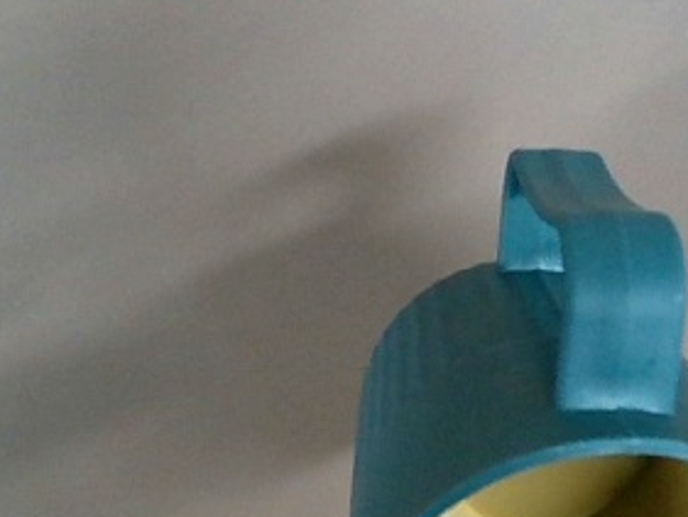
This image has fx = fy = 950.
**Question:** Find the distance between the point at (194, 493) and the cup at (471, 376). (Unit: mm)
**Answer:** Approximately 233 mm.

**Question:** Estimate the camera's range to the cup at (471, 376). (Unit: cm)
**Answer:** Approximately 15.2 cm.

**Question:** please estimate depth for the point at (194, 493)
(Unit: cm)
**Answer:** Approximately 36.1 cm.

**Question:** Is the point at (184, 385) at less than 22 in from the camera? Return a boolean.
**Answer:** True

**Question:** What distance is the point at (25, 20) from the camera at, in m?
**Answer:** Approximately 0.284 m.

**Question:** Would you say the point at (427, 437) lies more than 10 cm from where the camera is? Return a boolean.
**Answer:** True

